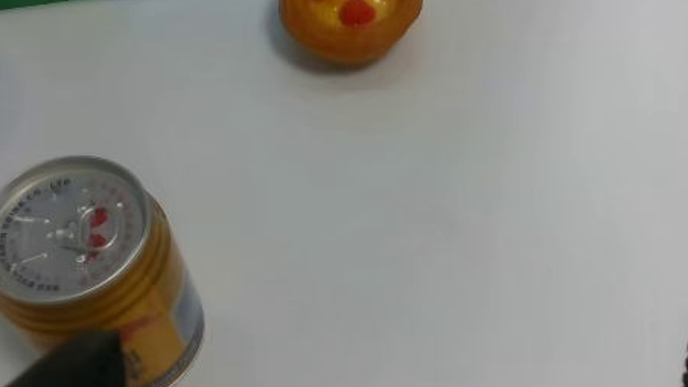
1. How long is the can in reality? Report lengths in centimeters. Roughly is fine.
10 cm end to end.
2. Work out how far the can is from the camera's viewpoint. Report lengths in centimeters. Roughly is fine.
Its depth is about 32 cm.
